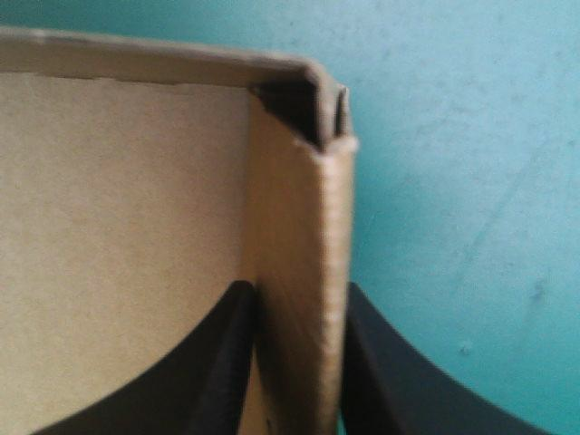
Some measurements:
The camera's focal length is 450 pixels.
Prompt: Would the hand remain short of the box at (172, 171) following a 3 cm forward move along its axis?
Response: yes

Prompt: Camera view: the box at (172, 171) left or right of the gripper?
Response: left

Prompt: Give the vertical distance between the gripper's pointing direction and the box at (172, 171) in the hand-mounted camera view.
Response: 2.7 cm up

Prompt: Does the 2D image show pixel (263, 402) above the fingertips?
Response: no

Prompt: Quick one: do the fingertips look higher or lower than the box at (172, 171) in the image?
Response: lower

